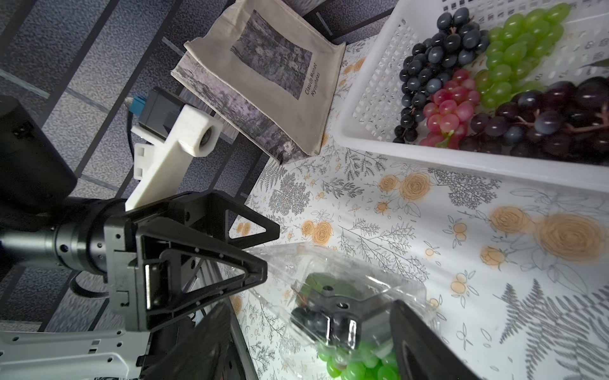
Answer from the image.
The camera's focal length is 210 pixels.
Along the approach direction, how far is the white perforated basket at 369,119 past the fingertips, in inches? 10.7 inches
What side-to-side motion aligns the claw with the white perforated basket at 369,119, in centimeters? Right by 9.1 centimeters
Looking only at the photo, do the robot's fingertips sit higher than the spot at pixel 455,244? No
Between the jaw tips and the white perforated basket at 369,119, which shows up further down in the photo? The jaw tips
